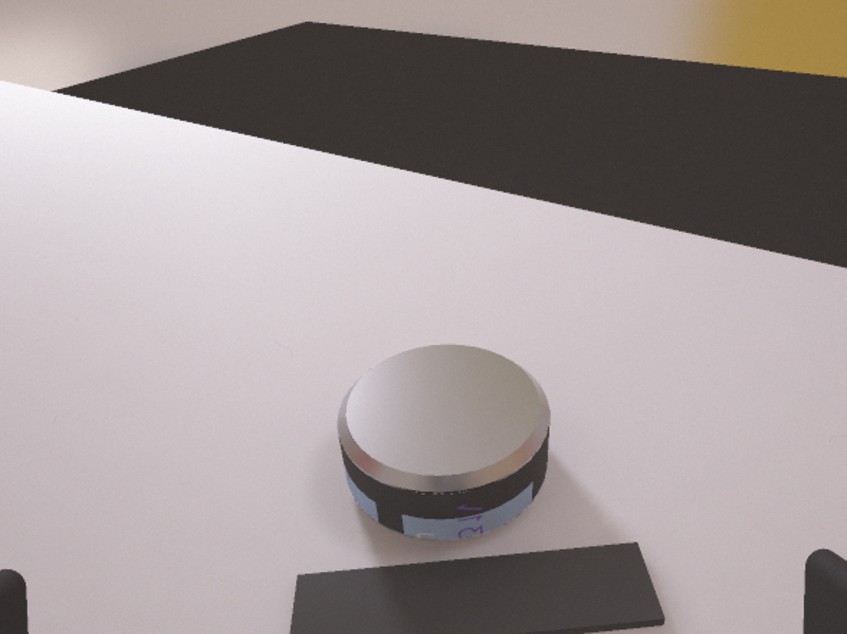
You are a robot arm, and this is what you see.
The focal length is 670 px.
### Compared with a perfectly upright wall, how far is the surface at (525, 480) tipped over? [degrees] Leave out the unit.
0

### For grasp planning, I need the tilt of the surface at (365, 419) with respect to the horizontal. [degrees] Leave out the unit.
0

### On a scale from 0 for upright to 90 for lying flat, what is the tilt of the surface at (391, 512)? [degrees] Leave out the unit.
0

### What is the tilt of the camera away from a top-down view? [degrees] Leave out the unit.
56

